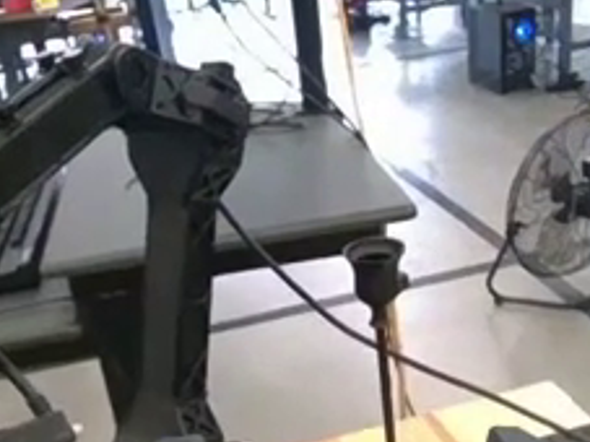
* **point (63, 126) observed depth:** 0.48 m
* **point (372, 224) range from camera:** 1.02 m
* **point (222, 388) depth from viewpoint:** 2.53 m
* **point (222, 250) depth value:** 1.00 m
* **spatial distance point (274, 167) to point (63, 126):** 0.74 m
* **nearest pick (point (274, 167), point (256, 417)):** point (274, 167)
